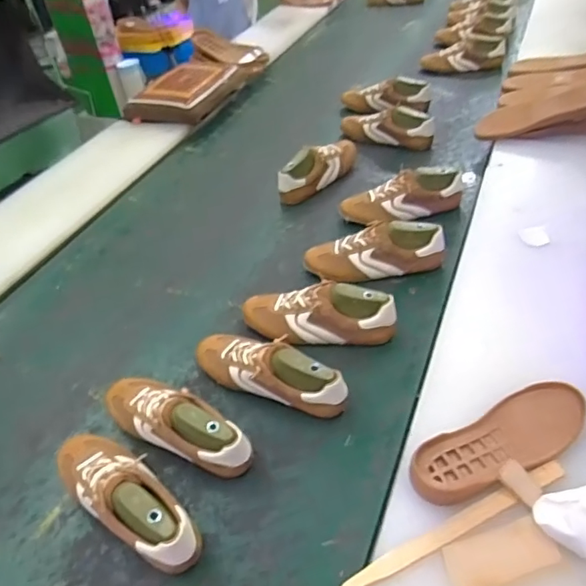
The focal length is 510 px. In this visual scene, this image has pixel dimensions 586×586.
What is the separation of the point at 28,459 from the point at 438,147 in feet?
4.078

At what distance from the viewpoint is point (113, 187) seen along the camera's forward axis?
1.365 metres

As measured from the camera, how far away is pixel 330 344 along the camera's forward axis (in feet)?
2.942

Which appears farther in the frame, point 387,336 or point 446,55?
point 446,55

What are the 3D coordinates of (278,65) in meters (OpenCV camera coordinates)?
(-0.057, -0.895, 2.024)

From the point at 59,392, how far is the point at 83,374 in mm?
49

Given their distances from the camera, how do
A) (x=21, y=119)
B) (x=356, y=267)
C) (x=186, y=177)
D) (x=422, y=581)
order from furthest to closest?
(x=21, y=119) > (x=186, y=177) > (x=356, y=267) > (x=422, y=581)

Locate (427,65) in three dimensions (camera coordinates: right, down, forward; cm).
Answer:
(48.5, -82.2, 185.3)

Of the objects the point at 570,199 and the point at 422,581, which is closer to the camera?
the point at 422,581

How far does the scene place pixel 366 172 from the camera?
1.370 meters

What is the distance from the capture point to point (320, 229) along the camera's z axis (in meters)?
1.161

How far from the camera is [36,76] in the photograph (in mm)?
1806

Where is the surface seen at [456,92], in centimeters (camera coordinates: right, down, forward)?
(53.2, -65.4, 167.5)

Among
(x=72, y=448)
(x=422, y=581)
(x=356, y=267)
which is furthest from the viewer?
(x=356, y=267)

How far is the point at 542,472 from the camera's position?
0.634 m

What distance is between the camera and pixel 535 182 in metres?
1.154

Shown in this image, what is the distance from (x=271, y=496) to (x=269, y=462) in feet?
0.171

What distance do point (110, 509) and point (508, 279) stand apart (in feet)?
2.398

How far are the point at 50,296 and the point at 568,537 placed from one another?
988 millimetres

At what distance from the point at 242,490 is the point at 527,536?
1.197 ft

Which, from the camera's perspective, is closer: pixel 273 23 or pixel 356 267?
pixel 356 267

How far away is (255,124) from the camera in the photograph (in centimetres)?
160.9

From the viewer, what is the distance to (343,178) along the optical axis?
52.92 inches
